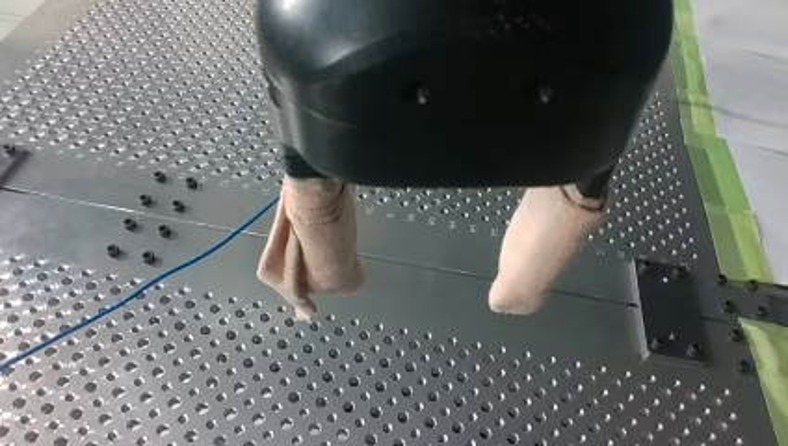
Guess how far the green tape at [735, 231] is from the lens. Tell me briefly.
Roughly 56.4 cm from the viewpoint.

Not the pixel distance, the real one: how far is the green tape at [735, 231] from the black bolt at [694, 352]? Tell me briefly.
Somewhere around 17.1 cm.

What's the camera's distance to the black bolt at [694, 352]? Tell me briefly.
Estimated at 46.2 cm.

